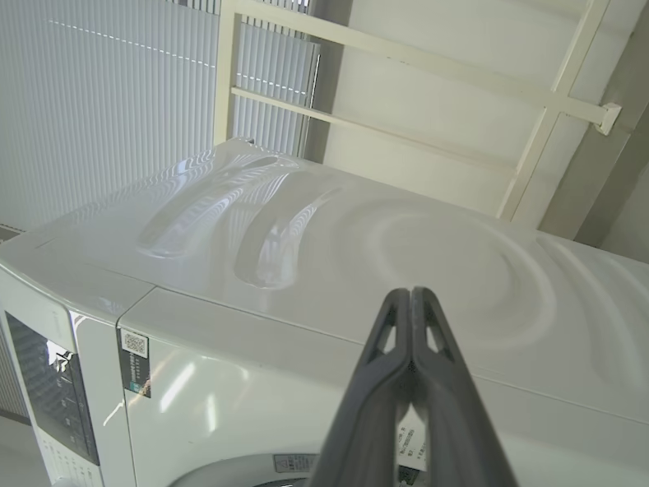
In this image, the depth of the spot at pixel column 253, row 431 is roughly 12 inches.
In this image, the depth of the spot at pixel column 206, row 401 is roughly 12 inches.
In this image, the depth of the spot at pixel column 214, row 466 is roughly 13 inches.
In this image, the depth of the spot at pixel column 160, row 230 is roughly 16 inches.
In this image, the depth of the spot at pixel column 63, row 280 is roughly 13 inches.
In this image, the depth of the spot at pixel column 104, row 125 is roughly 46 inches.
